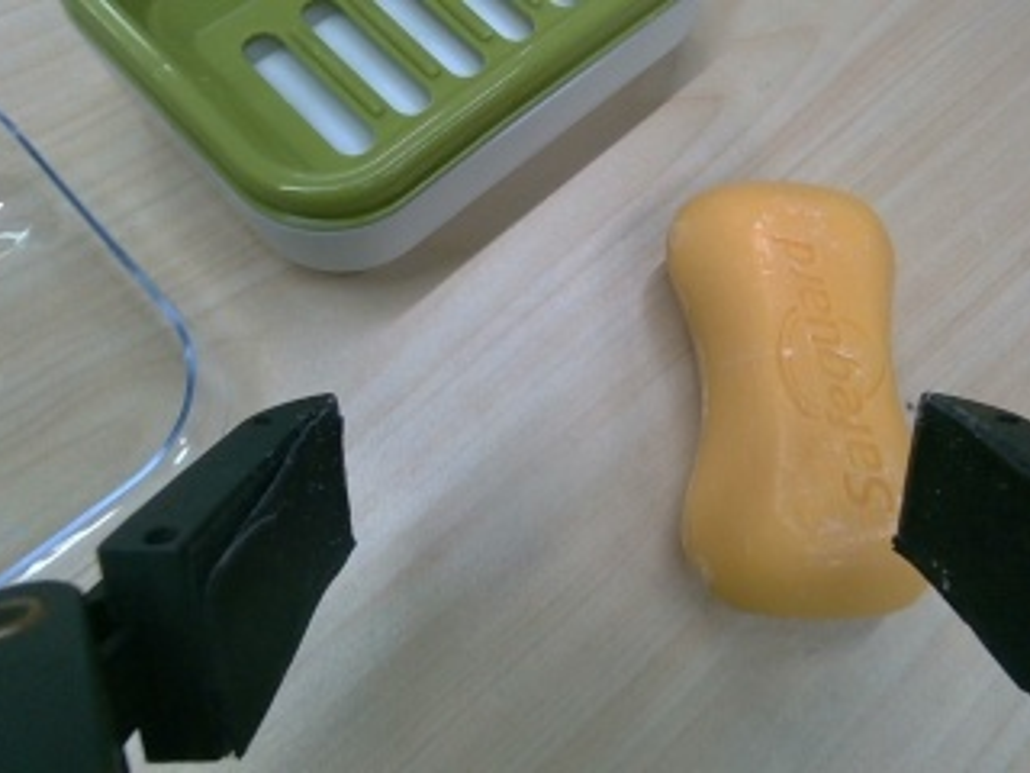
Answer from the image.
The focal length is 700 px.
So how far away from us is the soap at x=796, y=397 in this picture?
132mm.
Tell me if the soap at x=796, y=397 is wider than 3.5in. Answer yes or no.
No
